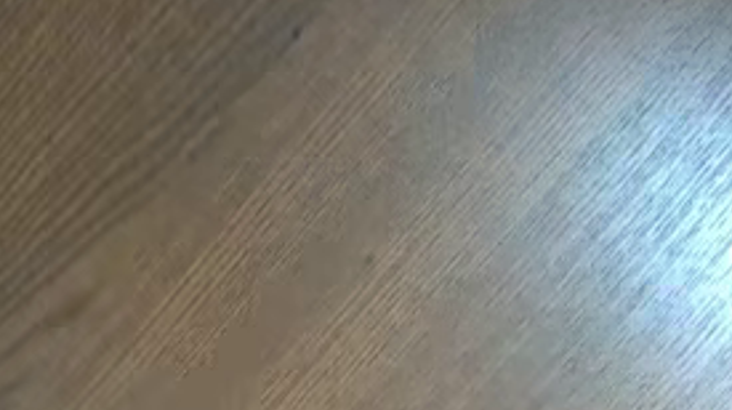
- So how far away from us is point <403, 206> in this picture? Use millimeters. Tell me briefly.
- The camera sees point <403, 206> at a depth of 297 mm.
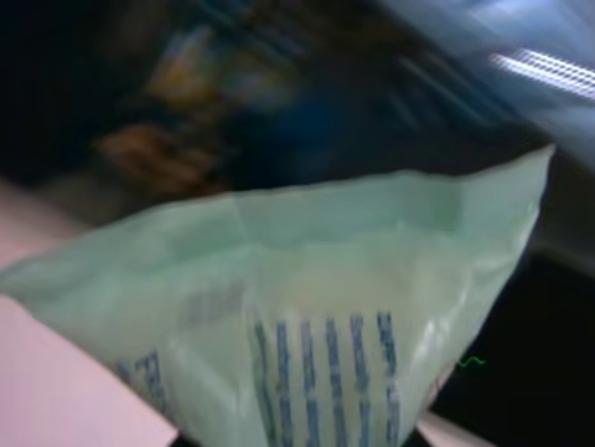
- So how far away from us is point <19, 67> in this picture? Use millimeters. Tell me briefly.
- The camera sees point <19, 67> at a depth of 456 mm.
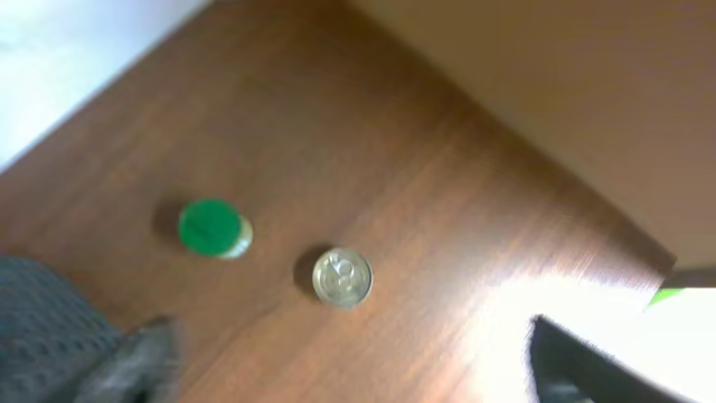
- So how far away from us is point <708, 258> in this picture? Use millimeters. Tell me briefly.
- The camera sees point <708, 258> at a depth of 478 mm.
